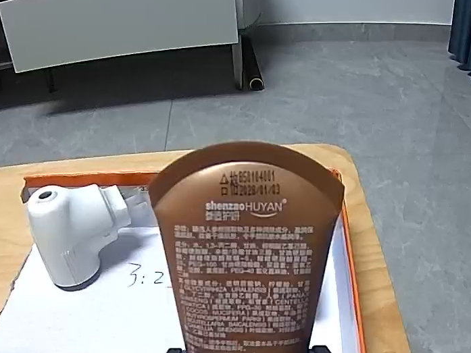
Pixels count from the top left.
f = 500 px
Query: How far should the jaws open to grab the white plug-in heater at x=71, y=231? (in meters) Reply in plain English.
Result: My estimate is 0.065 m.
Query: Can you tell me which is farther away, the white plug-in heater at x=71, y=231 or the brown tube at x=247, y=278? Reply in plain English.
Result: Probably the white plug-in heater.
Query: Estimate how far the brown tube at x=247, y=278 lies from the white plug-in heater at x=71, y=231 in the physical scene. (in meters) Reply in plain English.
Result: About 0.208 m.
